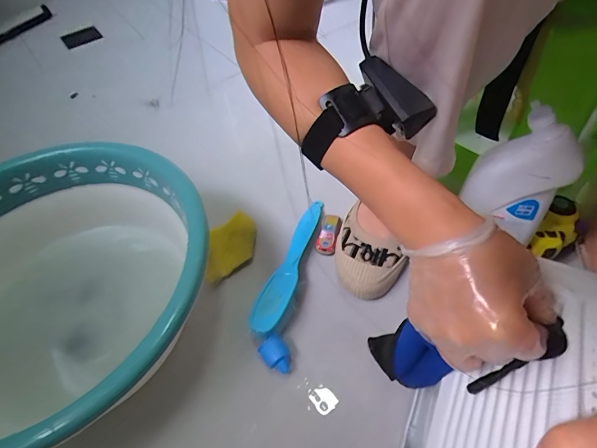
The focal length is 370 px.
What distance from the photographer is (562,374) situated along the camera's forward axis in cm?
24.0

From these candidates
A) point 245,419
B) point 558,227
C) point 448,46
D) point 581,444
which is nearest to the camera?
point 581,444

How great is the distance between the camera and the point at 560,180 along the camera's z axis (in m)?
0.347

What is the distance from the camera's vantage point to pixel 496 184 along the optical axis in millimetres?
375

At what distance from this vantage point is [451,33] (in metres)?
0.230

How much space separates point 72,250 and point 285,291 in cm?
33.2

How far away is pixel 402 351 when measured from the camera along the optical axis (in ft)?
1.201

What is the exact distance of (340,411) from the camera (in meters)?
0.402

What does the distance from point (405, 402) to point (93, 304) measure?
42.4 cm

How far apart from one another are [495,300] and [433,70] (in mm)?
160

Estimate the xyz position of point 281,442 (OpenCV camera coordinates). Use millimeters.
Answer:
(-18, 233, 393)

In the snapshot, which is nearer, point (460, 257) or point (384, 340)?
point (460, 257)

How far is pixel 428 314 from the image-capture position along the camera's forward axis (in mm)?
253

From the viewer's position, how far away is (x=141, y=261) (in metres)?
0.607

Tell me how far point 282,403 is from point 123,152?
36.2cm

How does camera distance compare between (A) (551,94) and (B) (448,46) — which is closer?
(B) (448,46)

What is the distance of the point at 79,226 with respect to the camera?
54.2cm

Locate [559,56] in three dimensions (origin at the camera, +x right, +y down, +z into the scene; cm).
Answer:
(28.0, -18.0, 39.5)

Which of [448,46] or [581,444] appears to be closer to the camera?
[581,444]

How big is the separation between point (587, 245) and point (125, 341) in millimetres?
606

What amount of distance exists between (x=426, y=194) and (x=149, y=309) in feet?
1.461

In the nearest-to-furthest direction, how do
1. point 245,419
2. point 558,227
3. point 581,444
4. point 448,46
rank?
point 581,444
point 448,46
point 245,419
point 558,227

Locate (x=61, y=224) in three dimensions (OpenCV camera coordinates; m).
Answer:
(-0.343, 0.000, 0.532)
